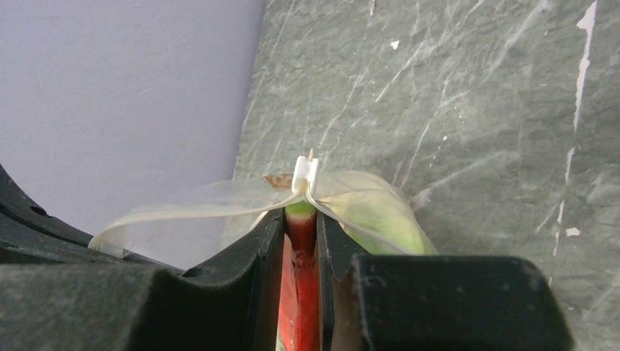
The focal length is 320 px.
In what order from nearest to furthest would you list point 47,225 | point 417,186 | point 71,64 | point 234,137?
point 47,225
point 417,186
point 71,64
point 234,137

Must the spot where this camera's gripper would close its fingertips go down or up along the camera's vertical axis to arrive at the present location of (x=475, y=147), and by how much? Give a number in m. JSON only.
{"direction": "up", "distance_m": 0.043}

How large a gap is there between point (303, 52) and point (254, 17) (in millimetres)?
202

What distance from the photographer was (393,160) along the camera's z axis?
0.351 metres

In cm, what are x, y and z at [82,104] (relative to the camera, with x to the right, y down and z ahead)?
(-33.7, -10.1, 45.4)

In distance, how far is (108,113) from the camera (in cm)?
47.7

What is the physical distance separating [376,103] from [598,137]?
0.211 meters

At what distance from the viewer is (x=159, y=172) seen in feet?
1.759

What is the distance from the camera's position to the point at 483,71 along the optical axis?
0.966ft

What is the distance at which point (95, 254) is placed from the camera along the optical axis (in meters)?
0.113

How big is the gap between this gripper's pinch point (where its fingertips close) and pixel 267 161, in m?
0.390

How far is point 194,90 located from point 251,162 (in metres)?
0.164

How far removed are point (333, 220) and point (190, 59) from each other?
533mm

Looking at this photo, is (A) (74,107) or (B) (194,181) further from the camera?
(B) (194,181)

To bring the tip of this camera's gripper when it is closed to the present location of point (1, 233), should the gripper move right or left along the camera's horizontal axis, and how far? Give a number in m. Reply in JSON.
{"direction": "left", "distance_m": 0.094}

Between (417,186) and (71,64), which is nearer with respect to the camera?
(417,186)

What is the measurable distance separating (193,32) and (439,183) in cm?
48.5

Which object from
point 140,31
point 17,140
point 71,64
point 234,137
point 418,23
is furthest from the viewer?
point 234,137

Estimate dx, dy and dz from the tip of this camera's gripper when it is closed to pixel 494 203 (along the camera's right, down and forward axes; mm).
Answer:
(159, 7, 122)

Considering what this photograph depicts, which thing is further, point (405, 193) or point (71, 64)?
point (71, 64)

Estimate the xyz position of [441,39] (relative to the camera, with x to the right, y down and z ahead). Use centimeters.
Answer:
(13.2, -14.1, 33.0)

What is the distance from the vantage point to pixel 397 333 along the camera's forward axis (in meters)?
0.029

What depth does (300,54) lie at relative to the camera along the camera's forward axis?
50.8 cm

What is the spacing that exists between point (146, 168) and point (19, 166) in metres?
0.155

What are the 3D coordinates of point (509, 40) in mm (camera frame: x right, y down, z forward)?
(174, -120, 282)

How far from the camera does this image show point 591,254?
8.70 inches

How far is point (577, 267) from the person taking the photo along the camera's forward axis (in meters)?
0.226
